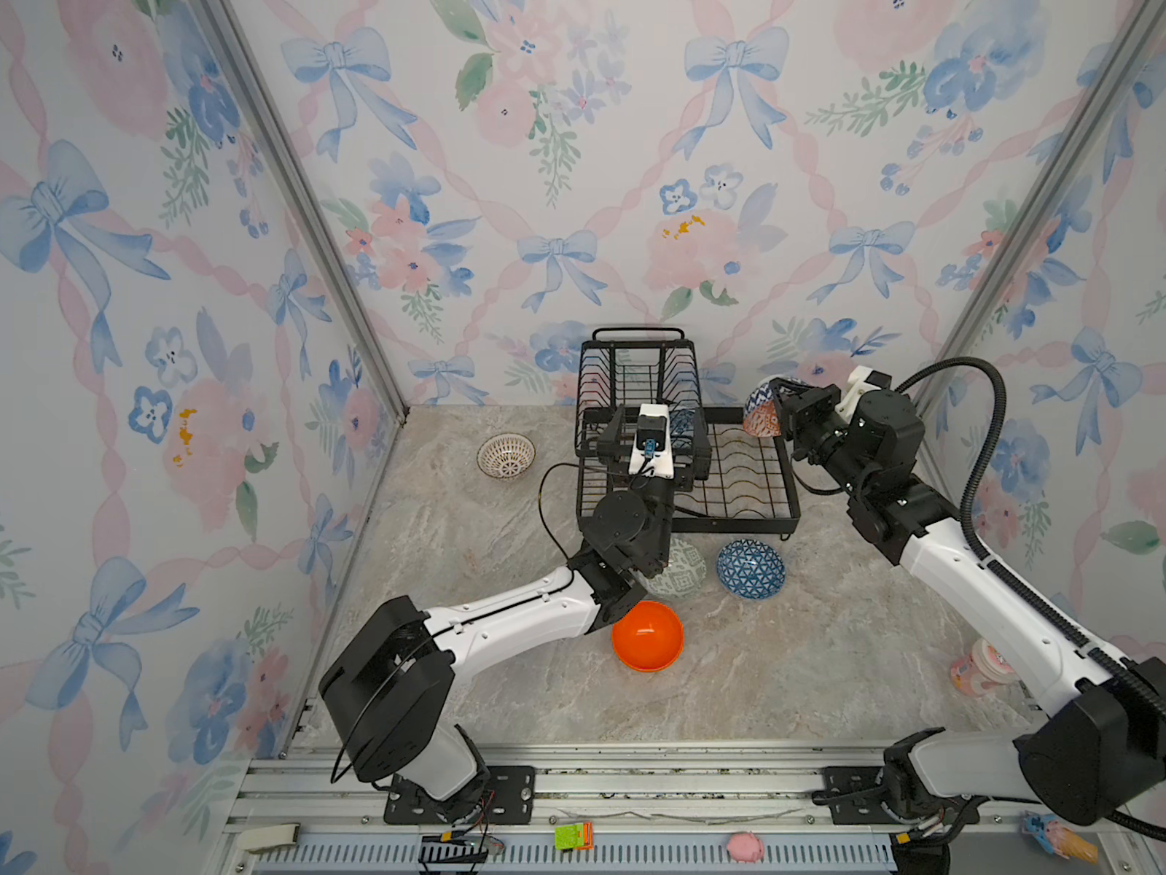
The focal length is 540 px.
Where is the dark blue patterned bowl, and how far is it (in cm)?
(748, 569), 96.7 cm
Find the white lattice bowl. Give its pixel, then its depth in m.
(500, 455), 1.110 m
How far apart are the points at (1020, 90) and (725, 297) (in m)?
0.508
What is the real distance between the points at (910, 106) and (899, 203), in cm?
14.4
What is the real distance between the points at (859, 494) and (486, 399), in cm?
89.5
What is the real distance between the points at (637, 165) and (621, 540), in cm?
64.5
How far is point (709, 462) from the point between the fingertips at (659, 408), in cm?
10.1
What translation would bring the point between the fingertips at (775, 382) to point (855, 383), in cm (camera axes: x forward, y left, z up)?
-6.1, -8.6, -1.1
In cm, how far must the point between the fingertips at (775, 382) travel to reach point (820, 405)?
10.7
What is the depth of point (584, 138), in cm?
83.6
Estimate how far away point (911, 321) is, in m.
1.083
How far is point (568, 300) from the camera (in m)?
1.051
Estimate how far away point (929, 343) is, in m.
1.120
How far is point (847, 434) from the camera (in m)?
0.596
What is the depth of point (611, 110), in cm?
80.8
